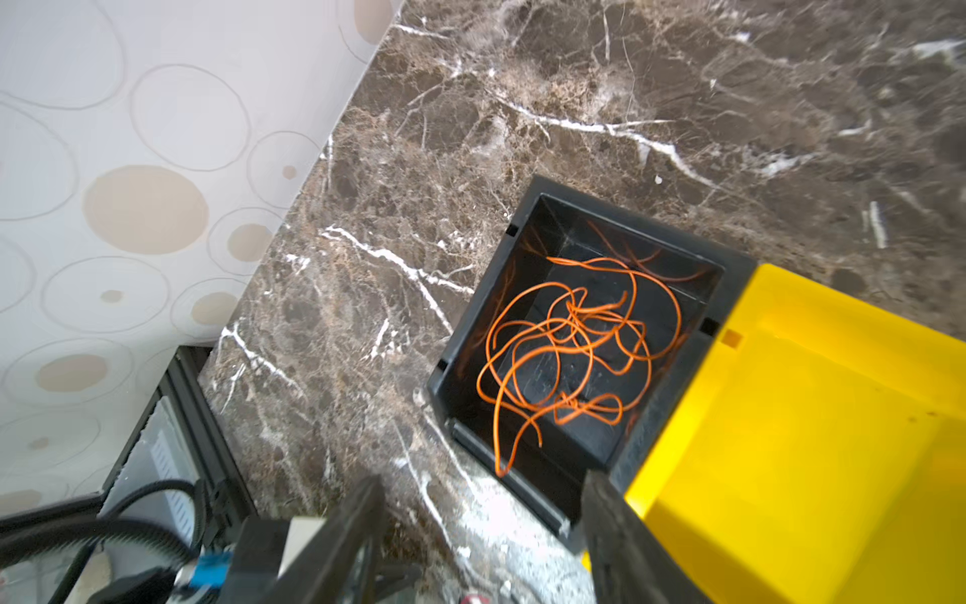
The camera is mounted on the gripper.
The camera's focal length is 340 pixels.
Q: In this photo, with respect to the black bin at pixel column 548, row 489, does the yellow bin at pixel column 796, row 489 appear left or right?
A. left
B. right
A: B.
Q: Hey, if I nudge the gripper 3.8 cm forward, are the fingertips going to end up short of the black bin at pixel column 548, row 489?
A. No
B. Yes
A: B.
